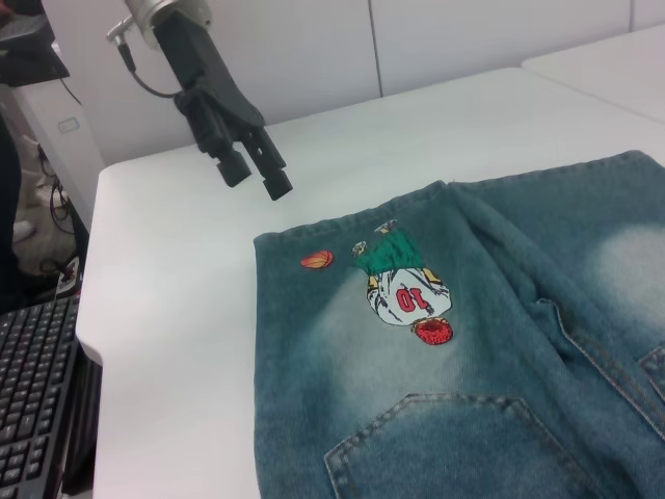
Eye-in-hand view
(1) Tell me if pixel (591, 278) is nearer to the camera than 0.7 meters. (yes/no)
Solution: Yes.
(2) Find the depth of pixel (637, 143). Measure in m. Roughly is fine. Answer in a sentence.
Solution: I'd estimate 0.60 meters.
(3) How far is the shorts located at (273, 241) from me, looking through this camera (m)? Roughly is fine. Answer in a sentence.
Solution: It's about 0.57 meters away.
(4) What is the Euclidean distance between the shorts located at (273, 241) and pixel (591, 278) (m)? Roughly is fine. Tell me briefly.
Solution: 0.27 meters
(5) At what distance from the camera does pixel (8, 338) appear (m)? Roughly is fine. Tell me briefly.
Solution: 0.80 meters, roughly.
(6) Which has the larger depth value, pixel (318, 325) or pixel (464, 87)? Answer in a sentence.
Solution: The farther one is pixel (464, 87).
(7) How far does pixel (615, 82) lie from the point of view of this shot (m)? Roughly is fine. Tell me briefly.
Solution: 0.75 meters, roughly.
